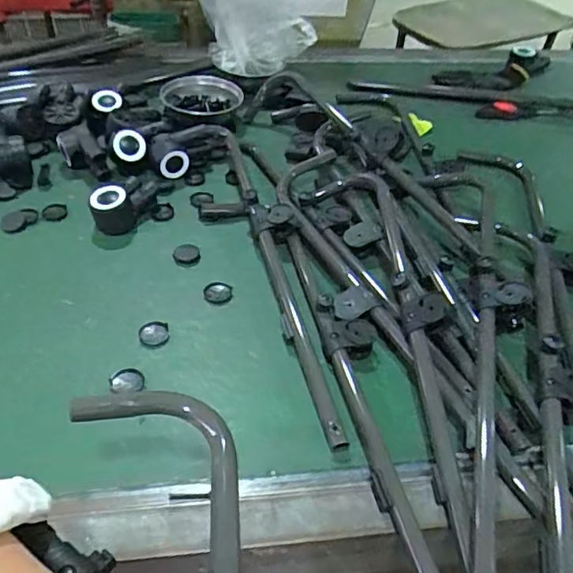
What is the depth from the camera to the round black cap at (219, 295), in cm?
69.1
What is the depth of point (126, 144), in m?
0.830
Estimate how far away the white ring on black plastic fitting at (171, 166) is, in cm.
85.7
